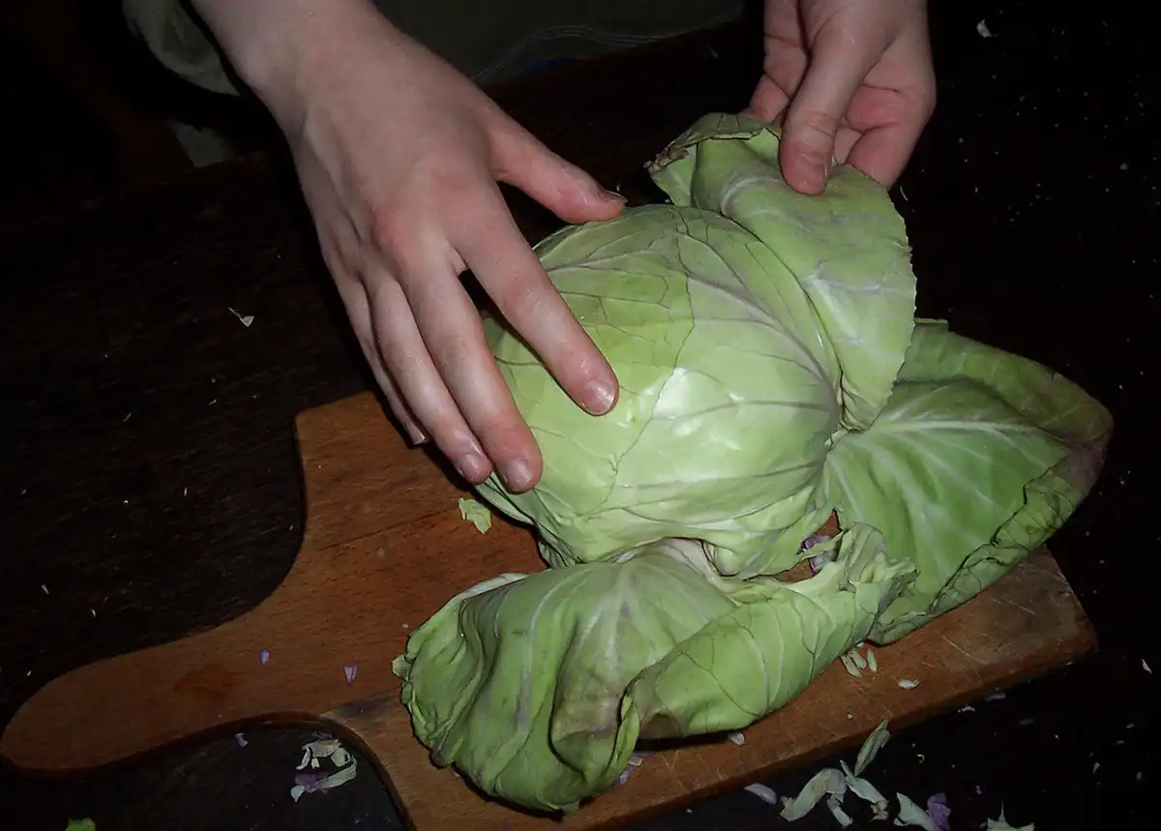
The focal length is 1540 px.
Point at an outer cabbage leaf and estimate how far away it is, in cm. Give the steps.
Location: (625, 661)
Endpoints: (412, 716), (904, 584)
Apparent span = √((904 − 412)² + (716 − 584)²) = 509 px
Actual span ≈ 17.0 cm
Depth = focal length × actual span ÷ apparent span = 1540 × 17.0 ÷ 509 = 51.4 cm
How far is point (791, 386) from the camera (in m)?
0.515
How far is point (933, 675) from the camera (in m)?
0.592
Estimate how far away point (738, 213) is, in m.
0.541
